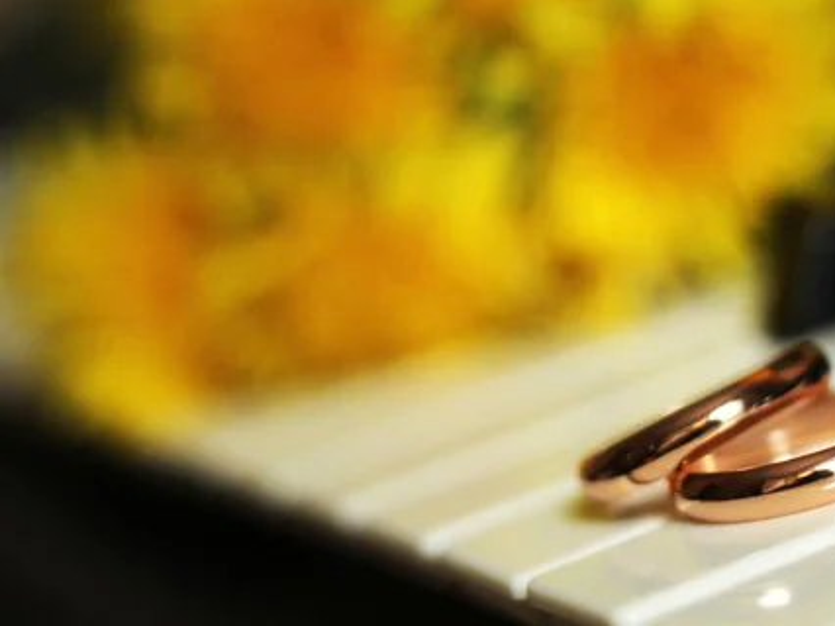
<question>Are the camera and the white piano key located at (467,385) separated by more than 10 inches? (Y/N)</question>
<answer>N.</answer>
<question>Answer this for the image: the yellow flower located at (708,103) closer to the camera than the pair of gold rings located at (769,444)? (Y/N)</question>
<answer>N.</answer>
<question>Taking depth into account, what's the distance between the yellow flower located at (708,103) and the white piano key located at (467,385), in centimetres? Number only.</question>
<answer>3.3</answer>
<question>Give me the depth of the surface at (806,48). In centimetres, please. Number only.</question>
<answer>20.6</answer>
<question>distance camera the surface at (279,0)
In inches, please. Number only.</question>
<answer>8.2</answer>
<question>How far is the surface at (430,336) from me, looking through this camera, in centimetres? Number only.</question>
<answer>21.2</answer>
